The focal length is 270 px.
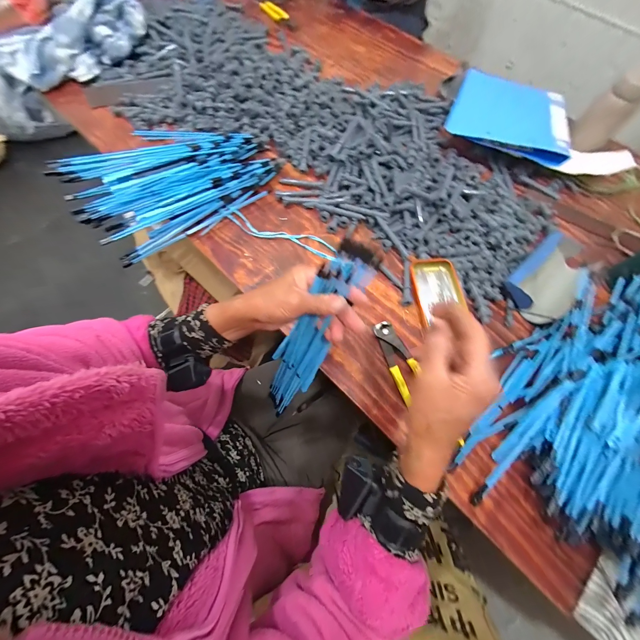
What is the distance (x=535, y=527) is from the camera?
368mm

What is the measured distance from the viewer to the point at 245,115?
0.631 m

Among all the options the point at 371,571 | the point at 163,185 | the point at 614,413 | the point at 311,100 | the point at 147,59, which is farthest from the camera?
the point at 147,59

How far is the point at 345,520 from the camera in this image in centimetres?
30.0

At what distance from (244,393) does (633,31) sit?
2173 millimetres

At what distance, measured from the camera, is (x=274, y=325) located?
0.339 m

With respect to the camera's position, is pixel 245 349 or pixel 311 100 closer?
pixel 311 100

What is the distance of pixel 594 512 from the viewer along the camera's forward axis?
325 millimetres

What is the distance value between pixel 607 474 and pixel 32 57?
145.3 cm

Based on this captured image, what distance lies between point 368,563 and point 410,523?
5.8 cm

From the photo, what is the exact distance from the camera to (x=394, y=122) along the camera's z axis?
0.645m

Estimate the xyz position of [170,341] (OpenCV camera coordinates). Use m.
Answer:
(-0.196, 0.029, 0.359)

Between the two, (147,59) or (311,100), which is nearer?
(311,100)

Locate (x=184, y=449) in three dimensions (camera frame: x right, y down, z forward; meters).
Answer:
(-0.150, 0.144, 0.304)

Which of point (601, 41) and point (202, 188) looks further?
point (601, 41)

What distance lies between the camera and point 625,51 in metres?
1.245

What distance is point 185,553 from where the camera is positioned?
21.5 centimetres

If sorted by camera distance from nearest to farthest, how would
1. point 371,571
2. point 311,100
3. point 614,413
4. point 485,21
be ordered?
1. point 371,571
2. point 614,413
3. point 311,100
4. point 485,21

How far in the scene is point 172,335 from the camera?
1.191 feet

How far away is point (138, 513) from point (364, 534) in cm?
20.8

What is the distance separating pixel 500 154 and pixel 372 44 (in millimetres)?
624

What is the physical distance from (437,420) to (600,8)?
2.064 meters

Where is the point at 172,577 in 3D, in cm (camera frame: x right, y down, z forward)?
(-10.4, 18.1, 19.2)
